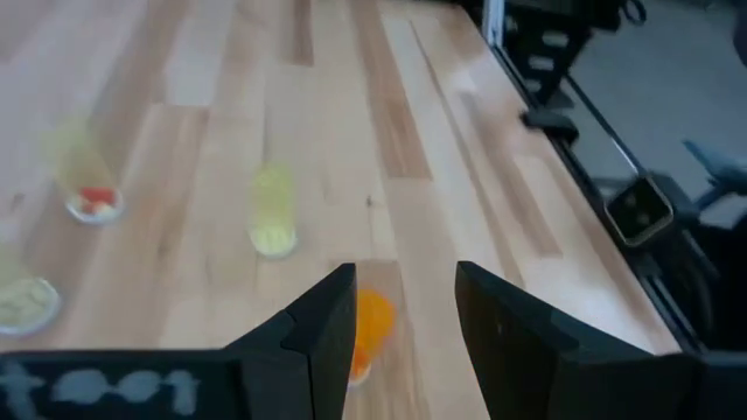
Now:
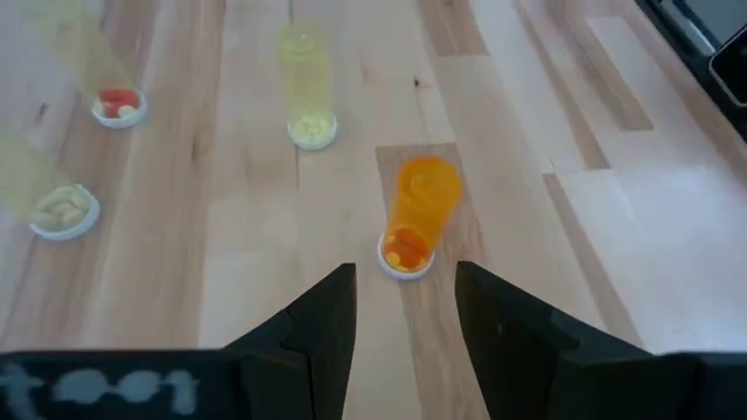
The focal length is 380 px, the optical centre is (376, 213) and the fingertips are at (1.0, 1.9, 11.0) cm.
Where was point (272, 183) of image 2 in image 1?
[231, 287]
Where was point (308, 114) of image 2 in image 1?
[271, 226]
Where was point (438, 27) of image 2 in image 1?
[390, 151]
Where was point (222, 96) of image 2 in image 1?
[194, 200]
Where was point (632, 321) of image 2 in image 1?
out of view
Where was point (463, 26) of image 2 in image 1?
[412, 151]
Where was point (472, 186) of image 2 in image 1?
[409, 300]
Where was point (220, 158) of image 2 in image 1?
[184, 258]
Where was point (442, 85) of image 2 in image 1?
[391, 205]
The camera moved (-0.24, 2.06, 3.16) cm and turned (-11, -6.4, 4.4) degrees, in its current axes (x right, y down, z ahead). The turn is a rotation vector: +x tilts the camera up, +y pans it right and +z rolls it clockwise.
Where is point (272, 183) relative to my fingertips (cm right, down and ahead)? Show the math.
Match in image 1: (231, 287)
Lens distortion: small
Without the rotation = (231, 287) rotated by (11, 6.4, -4.4) degrees = (283, 221)
Parallax in y = 221 − 183 = 38 px
Pixels from centre = 221 − 213 = 8 px
Depth = (focal length × move down − pixels from centre × move ahead) / parallax = (380 × 2.06 − 8 × 3.16) / 38 = (782.8 − 25.28) / 38 = 757.52 / 38 = 19.9 cm
Right of the camera = (x − centre x) × depth / focal length = (272 − 376) × 19.9 / 380 = -5.4 cm
Down from the camera = (y − centre y) × depth / focal length = (183 − 213) × 19.9 / 380 = -1.6 cm
Offset = (right, down, depth) − fingertips = (-5.4, -1.6, 19.9) − (1.0, 1.9, 11.0) = (-6.4, -3.5, 8.9) cm
Is that point where the fingertips would close? no
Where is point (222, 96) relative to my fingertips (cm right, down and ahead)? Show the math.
Match in image 1: (194, 200)
Lens distortion: small
Without the rotation = (194, 200) rotated by (11, 6.4, -4.4) degrees = (237, 140)
Parallax in y = 140 − 96 = 44 px
Pixels from centre = 140 − 213 = -73 px
Depth = (focal length × move down − pixels from centre × move ahead) / parallax = (380 × 2.06 − (-73) × 3.16) / 44 = (782.8 − (-230.68)) / 44 = 1013.48 / 44 = 23.0 cm
Right of the camera = (x − centre x) × depth / focal length = (222 − 376) × 23.0 / 380 = -9.3 cm
Down from the camera = (y − centre y) × depth / focal length = (96 − 213) × 23.0 / 380 = -7.1 cm
Offset = (right, down, depth) − fingertips = (-9.3, -7.1, 23.0) − (1.0, 1.9, 11.0) = (-10.3, -9.0, 12.0) cm
Is that point where the fingertips would close? no
